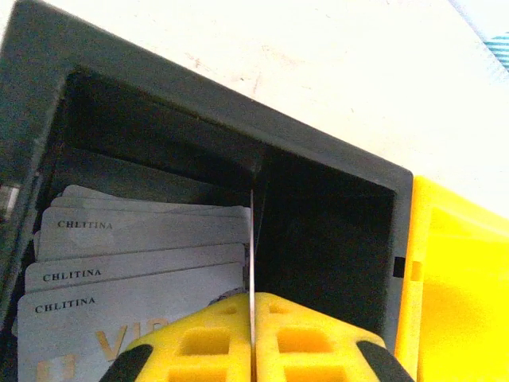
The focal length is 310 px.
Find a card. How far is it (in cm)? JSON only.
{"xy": [48, 274], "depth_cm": 10.6}
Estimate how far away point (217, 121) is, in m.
0.070
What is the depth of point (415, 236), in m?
0.110
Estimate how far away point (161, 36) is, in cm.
14.5
